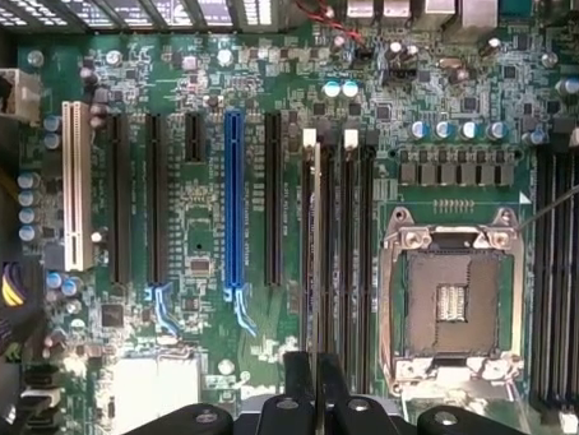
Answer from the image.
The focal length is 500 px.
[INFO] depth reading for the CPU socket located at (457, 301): 27.0 centimetres
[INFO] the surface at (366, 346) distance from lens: 26.9 centimetres
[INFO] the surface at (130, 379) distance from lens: 26.5 centimetres
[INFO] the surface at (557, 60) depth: 26.6 centimetres
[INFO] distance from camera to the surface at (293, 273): 26.8 centimetres
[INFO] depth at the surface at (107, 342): 26.9 centimetres
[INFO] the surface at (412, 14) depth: 25.5 centimetres
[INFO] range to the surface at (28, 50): 25.8 centimetres
